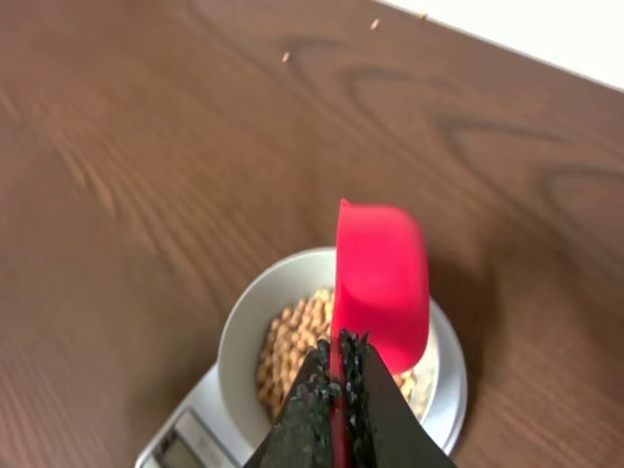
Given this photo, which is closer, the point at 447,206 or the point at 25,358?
the point at 447,206

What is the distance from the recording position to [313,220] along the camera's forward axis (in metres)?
0.354

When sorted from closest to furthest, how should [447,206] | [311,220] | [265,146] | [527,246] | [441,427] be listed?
1. [441,427]
2. [527,246]
3. [447,206]
4. [311,220]
5. [265,146]

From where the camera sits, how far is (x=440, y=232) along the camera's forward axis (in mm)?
322

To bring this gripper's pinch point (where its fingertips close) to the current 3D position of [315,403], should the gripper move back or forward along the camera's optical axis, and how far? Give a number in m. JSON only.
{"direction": "back", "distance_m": 0.021}

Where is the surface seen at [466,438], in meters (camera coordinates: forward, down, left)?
(0.261, 0.129, -0.097)

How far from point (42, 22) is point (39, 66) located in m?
0.092

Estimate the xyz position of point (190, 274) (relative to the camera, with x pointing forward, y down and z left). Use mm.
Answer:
(363, 35, 103)

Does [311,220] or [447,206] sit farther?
[311,220]

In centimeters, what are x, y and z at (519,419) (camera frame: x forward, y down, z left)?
(25.8, 11.6, -13.0)

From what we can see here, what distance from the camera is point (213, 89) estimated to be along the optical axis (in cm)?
45.1

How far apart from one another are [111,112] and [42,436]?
1.070ft

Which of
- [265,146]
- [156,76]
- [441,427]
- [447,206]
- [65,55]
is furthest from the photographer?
[65,55]

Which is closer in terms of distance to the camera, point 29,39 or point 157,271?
point 157,271

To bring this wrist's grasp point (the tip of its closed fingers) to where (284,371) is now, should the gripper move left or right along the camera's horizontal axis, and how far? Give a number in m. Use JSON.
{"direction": "left", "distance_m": 0.020}

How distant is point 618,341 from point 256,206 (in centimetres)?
28.6

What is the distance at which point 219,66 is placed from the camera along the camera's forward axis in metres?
0.464

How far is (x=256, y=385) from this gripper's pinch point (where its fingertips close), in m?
0.175

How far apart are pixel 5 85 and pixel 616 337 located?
70.5cm

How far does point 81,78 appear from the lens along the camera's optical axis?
0.518m

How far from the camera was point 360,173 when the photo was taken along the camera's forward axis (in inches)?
14.25

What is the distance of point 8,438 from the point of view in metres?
0.343

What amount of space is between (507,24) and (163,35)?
38.7 centimetres

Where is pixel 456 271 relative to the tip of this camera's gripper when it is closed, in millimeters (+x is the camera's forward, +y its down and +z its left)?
(211, -7, -103)

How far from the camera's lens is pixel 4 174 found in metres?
0.478

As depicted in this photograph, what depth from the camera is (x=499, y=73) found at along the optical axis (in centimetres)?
36.8

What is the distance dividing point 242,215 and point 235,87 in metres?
0.155
